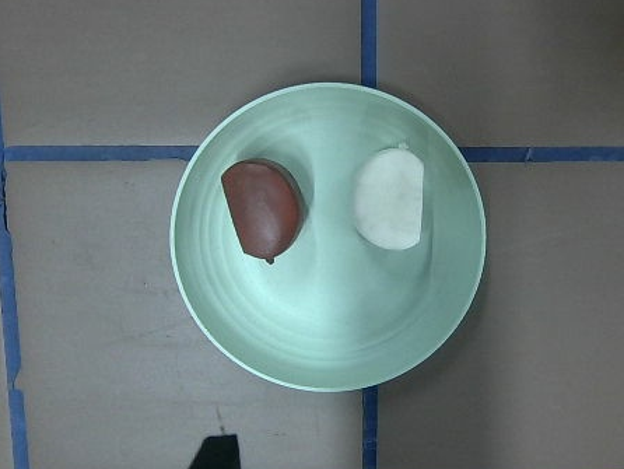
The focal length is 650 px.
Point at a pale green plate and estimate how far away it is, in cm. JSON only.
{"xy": [343, 314], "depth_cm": 44.4}
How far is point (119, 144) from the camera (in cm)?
42.2
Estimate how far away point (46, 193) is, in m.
0.423
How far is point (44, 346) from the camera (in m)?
0.439
